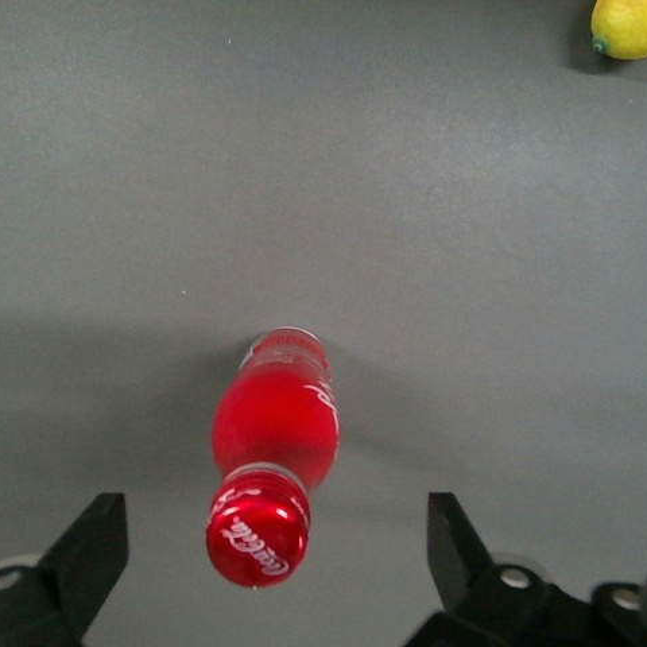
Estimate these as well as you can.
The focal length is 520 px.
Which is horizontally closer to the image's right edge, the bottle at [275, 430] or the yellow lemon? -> The yellow lemon
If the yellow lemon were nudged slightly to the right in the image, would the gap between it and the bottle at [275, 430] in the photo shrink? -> No
